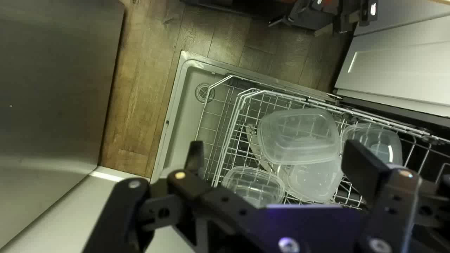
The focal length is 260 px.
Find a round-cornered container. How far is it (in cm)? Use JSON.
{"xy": [252, 183], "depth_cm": 71.1}
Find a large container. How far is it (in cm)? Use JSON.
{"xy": [378, 139], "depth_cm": 69.4}
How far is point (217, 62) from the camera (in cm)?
106.3
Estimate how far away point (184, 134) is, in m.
1.131
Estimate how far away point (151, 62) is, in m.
1.215
